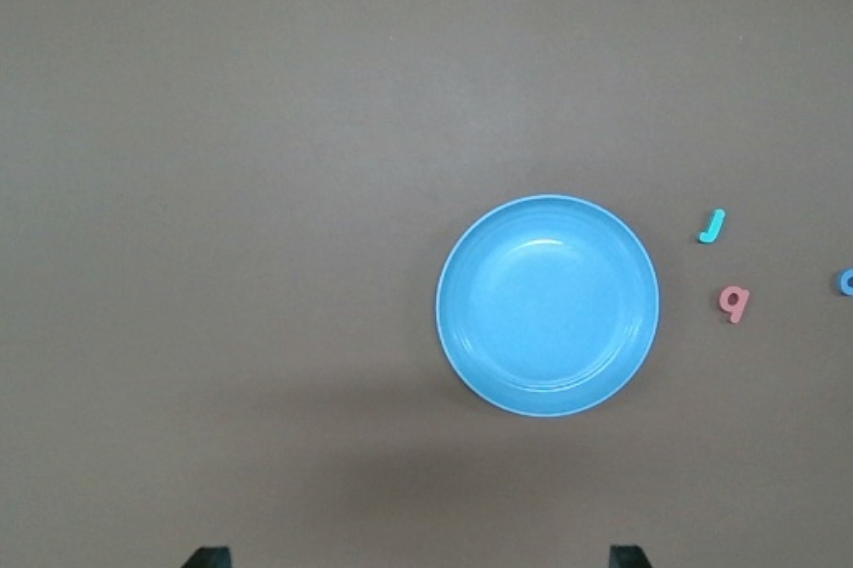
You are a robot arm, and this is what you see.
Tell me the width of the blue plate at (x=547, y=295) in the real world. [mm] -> ~196 millimetres.
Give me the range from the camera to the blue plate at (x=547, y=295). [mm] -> ~584 millimetres.
